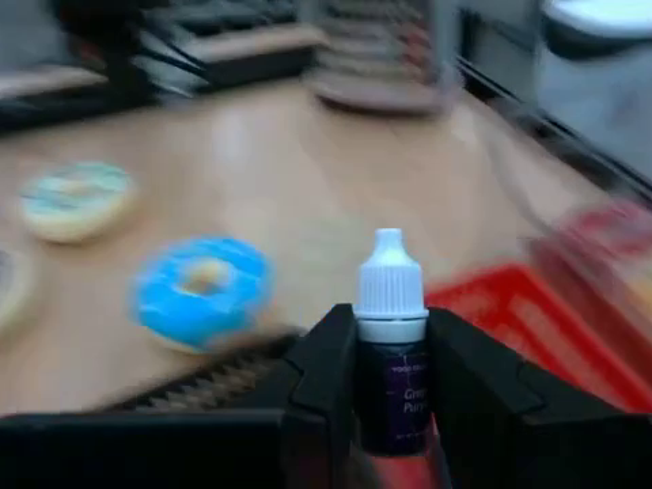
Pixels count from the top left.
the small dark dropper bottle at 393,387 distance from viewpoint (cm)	9.1
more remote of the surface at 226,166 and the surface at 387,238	surface at 226,166
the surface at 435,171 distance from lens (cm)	39.3
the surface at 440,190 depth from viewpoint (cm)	37.1
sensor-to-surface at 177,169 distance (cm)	41.7
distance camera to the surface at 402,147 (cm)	42.4
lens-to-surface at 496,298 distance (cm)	23.8
